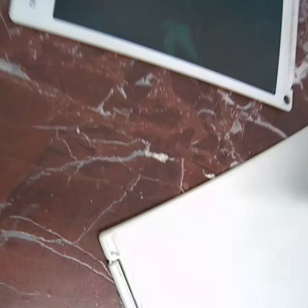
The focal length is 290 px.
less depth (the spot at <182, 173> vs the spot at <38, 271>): the spot at <38, 271>
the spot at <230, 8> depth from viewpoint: 27.8 centimetres
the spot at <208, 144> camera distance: 25.4 centimetres
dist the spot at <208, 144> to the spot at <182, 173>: 3.5 centimetres
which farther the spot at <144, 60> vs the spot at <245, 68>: the spot at <245, 68>
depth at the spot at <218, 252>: 24.4 centimetres
